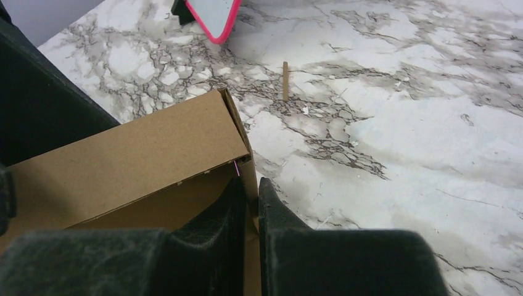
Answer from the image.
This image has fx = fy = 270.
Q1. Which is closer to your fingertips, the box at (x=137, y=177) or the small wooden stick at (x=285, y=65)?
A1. box

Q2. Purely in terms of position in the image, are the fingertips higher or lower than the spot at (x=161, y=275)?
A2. higher

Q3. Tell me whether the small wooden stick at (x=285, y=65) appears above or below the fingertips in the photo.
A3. above

